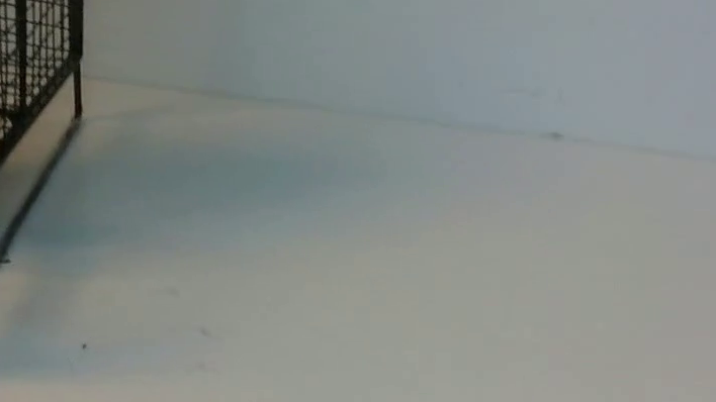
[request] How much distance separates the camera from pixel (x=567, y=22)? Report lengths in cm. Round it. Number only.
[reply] 55
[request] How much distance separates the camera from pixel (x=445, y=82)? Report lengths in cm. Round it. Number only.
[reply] 58
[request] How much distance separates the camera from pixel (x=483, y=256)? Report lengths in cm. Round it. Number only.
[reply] 46
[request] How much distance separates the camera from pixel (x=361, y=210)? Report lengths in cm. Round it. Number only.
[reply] 48
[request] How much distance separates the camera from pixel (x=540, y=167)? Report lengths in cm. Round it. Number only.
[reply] 56
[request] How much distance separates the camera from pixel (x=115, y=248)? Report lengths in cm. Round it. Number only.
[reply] 41
